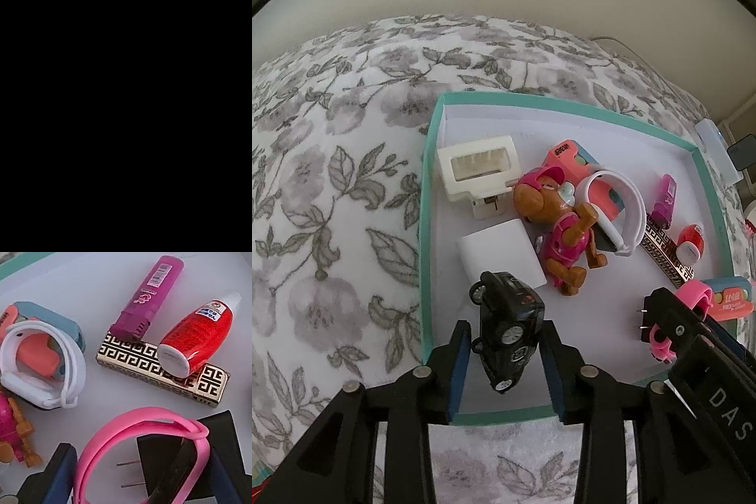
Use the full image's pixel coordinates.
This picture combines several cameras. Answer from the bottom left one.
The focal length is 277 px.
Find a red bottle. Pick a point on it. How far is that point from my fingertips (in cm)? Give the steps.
Where the fingertips would meet: at (140, 452), depth: about 12.9 cm
Red bottle: at (194, 338), depth: about 14.2 cm
Ahead = object depth - fingertip depth = 14.2 - 12.9 = 1.3 cm
Right of the fingertips: about 2.8 cm
Down from the fingertips: about -5.6 cm
Straight-line distance = sqrt(ahead^2 + right^2 + down^2) = sqrt(1.3^2 + 2.8^2 + (-5.6)^2) = 6.4 cm
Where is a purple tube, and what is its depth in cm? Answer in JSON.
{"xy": [150, 298], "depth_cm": 17.0}
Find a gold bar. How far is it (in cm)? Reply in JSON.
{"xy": [165, 370], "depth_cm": 15.1}
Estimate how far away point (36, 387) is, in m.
0.151
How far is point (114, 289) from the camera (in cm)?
20.1
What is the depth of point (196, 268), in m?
0.197
